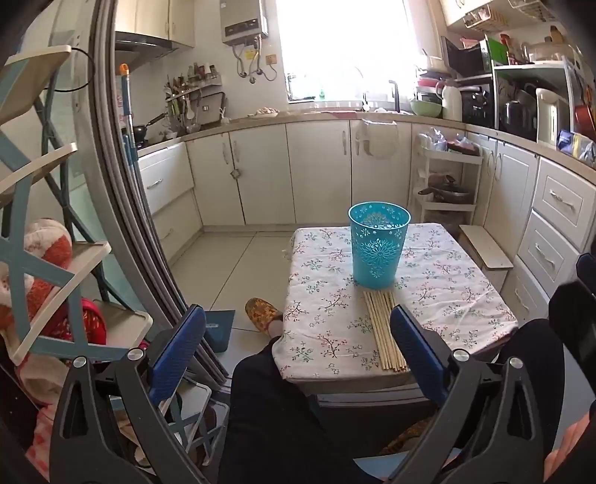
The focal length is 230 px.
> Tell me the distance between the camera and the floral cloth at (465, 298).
15.5 in
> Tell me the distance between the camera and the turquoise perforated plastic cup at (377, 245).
16.2 in
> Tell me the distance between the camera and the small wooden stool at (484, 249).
30.6 in
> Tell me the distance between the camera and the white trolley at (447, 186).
40.7 in
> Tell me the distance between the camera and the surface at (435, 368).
2.5 in
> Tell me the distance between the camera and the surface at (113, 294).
13.3 in
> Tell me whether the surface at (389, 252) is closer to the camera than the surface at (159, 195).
yes
